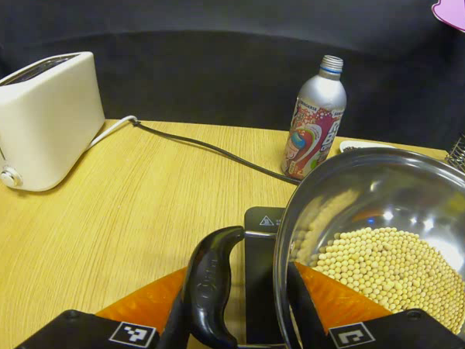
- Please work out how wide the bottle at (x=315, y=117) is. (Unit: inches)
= 2
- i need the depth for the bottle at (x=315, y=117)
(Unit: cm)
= 27
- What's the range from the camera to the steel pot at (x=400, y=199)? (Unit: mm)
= 236
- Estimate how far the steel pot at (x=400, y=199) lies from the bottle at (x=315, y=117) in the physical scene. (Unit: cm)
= 14
